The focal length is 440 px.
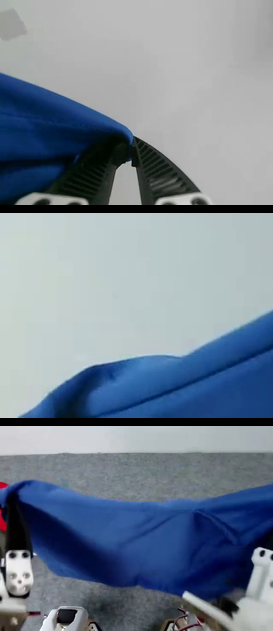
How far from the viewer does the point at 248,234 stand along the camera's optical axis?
0.616 metres

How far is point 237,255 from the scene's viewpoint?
0.621 meters

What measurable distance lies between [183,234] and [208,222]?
0.114ft

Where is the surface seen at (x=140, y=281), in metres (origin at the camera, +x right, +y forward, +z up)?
(0.005, 0.610, 0.046)

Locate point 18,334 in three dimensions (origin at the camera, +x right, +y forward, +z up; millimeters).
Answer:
(-163, 598, -26)

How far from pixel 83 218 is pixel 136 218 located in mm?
70

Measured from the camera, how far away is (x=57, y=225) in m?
0.579

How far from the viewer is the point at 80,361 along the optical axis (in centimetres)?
61.9

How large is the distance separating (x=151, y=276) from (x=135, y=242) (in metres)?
0.050

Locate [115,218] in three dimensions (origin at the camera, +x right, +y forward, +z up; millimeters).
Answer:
(-29, 588, 126)

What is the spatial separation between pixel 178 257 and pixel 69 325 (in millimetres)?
173

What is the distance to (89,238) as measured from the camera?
58.9cm

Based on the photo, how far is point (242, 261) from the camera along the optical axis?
0.623 m

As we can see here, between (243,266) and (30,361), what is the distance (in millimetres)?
318

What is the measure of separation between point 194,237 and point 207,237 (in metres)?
0.017

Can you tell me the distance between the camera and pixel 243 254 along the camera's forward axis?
621 millimetres

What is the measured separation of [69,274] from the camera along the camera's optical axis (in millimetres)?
594

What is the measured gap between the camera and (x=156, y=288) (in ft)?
2.016
